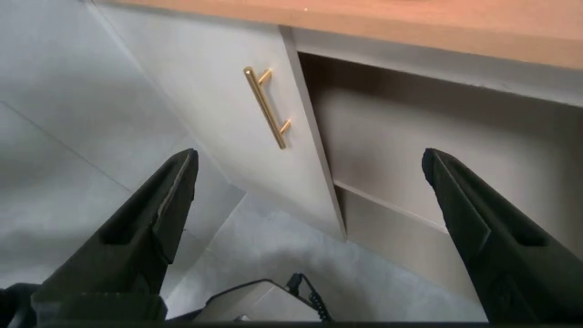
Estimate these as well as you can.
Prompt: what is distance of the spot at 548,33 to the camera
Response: Approx. 16.3 cm

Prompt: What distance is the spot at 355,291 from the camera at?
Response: Approx. 84.3 cm

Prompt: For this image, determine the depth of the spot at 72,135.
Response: Approx. 58.5 cm

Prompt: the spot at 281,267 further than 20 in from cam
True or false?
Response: True

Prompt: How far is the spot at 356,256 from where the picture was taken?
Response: Approx. 88.9 cm

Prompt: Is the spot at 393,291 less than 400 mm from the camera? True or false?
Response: False

